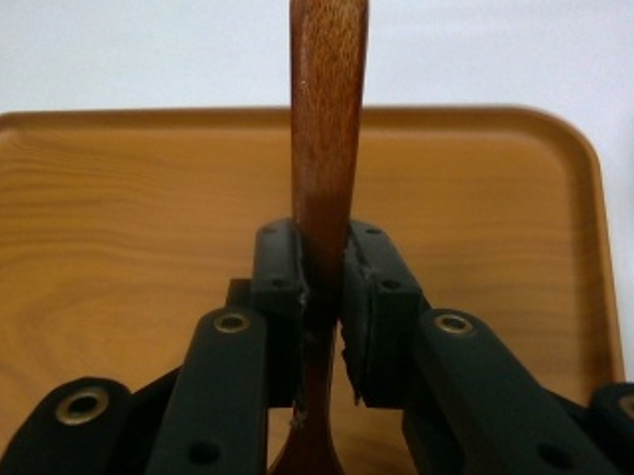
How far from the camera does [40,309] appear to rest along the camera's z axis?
206mm

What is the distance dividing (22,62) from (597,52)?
413 millimetres

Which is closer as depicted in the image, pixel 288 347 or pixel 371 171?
pixel 288 347

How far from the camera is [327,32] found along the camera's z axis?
71 mm

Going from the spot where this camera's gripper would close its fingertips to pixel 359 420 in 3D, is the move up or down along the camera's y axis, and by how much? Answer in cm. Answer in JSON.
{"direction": "down", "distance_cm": 6.0}

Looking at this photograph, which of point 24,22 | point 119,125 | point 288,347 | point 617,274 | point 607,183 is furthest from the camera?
point 24,22

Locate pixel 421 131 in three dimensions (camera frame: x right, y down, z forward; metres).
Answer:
(0.051, -0.053, 0.219)

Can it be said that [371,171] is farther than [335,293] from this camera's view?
Yes

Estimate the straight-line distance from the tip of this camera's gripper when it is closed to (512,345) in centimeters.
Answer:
9.4

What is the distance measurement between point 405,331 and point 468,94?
191 mm

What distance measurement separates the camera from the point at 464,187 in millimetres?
200

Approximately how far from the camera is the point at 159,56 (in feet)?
1.008

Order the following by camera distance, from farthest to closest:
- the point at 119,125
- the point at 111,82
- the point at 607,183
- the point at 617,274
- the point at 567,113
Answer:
the point at 111,82 > the point at 119,125 > the point at 567,113 > the point at 607,183 > the point at 617,274

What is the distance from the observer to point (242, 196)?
0.723ft

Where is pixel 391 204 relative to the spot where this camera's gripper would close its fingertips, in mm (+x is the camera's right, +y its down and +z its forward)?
(36, -21, 90)

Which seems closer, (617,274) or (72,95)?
(617,274)

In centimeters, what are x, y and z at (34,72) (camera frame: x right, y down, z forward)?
(-23.3, -13.7, 33.3)

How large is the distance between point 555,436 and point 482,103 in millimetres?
205

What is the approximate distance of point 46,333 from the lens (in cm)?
19.8

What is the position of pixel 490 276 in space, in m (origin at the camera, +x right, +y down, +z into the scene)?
(0.068, 0.015, 0.177)

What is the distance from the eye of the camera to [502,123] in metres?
0.209

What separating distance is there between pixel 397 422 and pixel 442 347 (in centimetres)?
10.1

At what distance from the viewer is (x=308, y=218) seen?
8.6 cm

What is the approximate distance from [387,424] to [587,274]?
0.092 m

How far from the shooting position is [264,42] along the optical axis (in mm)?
290

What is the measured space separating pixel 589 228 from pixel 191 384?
6.72 inches

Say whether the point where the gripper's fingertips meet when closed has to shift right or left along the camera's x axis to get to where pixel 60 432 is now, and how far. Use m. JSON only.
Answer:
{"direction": "left", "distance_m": 0.030}
